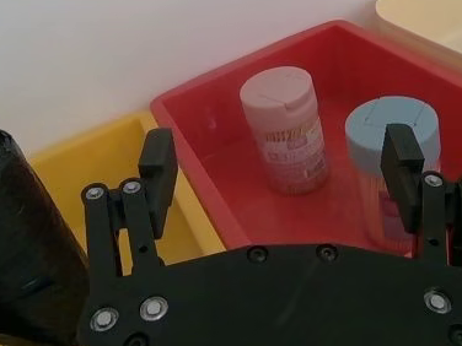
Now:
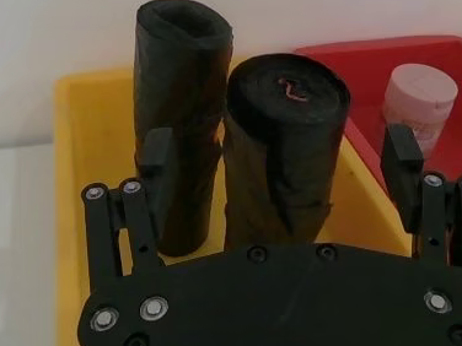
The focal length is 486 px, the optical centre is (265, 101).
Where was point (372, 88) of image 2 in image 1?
hidden
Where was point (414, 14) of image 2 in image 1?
[265, 17]
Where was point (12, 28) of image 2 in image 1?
out of view
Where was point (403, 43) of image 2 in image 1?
[267, 51]
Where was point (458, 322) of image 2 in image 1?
on the gripper
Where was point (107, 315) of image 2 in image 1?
on the gripper
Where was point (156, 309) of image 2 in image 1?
on the gripper
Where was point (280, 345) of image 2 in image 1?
on the gripper
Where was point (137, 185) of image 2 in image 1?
on the gripper
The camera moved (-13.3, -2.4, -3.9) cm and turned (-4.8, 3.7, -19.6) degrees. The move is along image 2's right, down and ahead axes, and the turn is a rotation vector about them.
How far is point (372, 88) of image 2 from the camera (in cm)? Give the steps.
In image 1: hidden, so can't triangulate
Depth by eye ≈ 45.9 cm
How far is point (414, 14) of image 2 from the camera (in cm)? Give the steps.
In image 1: (265, 17)
Lens distortion: small
Without the rotation = (265, 17) rotated by (4.8, -3.7, 19.6) degrees = (270, -25)
Disparity in x = 270 - 414 = -144 px
Pixels from centre = 270 - 265 = 5 px
Depth = (focal length * move right - pixels from centre * move ahead) / disparity = (486 * (-13.3) - 5 * (-3.9)) / (-144) = (-6463.8 - (-19.5)) / (-144) = -6444.3 / (-144) = 44.8 cm
